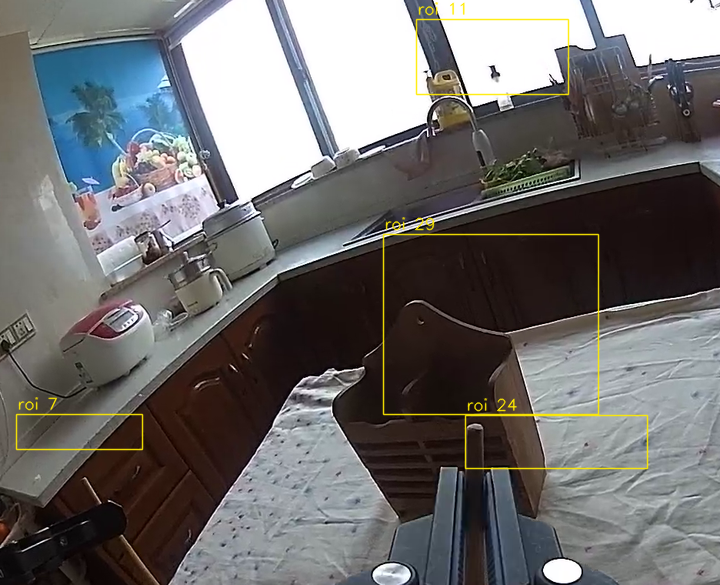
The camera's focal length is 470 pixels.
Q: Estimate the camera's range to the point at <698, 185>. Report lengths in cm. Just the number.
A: 101.5
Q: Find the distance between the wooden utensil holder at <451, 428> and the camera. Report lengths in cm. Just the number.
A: 34.0
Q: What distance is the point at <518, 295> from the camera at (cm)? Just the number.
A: 139.4
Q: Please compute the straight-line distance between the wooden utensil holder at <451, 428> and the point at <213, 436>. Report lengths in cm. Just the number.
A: 114.8
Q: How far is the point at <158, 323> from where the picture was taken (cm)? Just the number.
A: 172.4
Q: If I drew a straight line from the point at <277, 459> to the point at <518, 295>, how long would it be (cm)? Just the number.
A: 100.2
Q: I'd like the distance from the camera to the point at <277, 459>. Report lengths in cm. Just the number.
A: 62.3
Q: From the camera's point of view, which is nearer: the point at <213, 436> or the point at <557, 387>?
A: point at <557, 387>
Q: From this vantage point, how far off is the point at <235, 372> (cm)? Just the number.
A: 145.9
